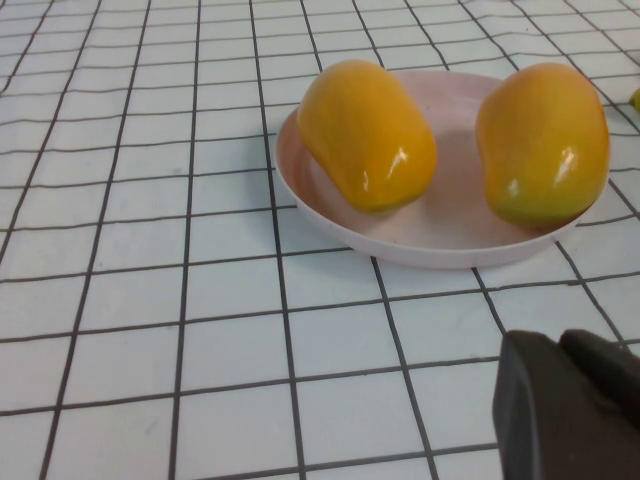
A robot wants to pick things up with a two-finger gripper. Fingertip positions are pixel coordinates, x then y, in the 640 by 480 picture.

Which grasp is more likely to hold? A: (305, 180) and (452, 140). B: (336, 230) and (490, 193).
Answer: A

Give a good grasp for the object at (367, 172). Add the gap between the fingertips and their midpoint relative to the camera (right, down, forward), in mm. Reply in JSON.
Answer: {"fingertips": [[291, 155], [438, 132]], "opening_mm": 84, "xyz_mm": [28, -58, 335]}

